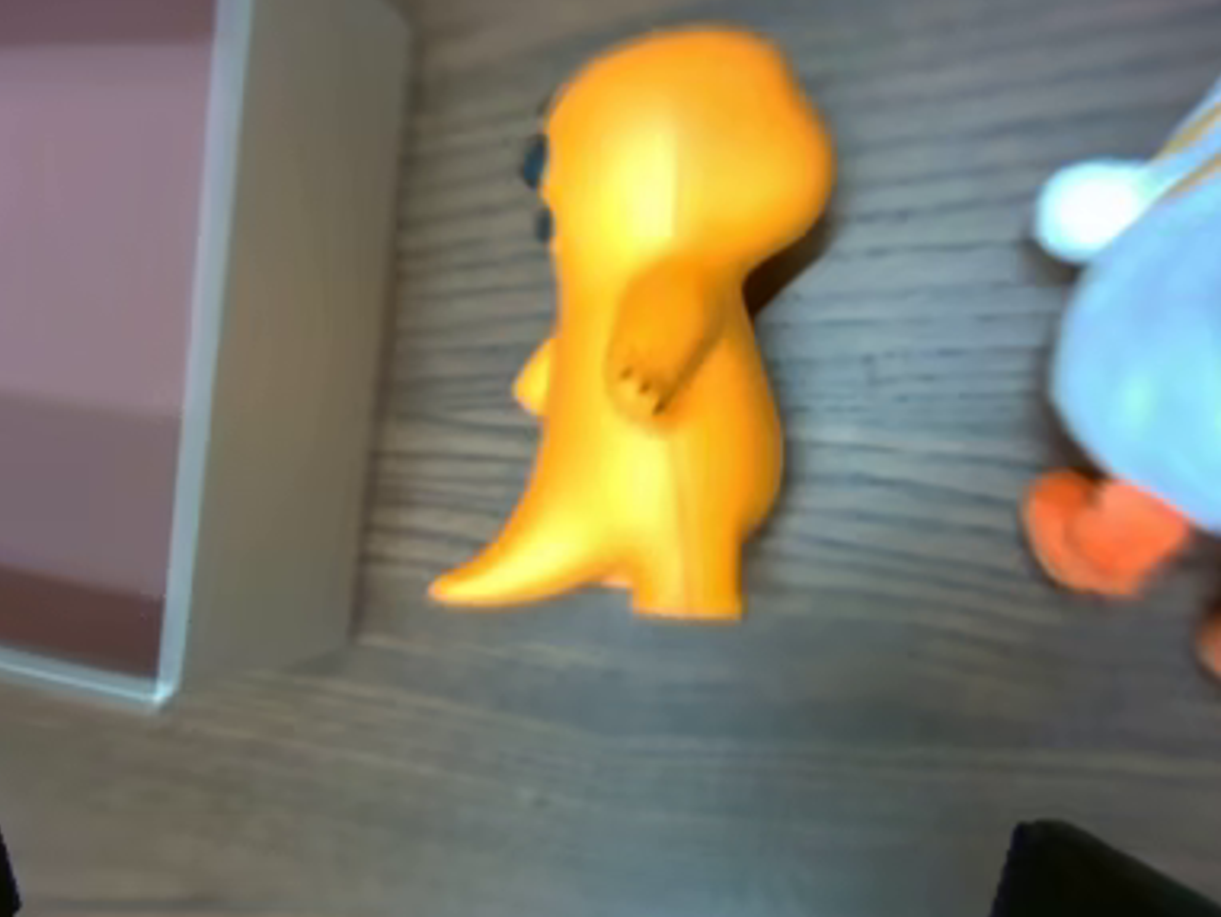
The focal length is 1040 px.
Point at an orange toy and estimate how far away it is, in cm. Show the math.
Position in the image: (685, 183)
Edge pixels: (595, 581), (725, 31)
Size in pixels = √((725 - 595)² + (581 - 31)²) = 565 px
Real size ≈ 12.6 cm
Distance = focal length × real size / size in pixels = 1040 × 12.6 / 565 = 23.2 cm
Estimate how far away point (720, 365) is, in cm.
22.5
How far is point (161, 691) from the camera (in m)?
0.24
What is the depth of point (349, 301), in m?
0.30
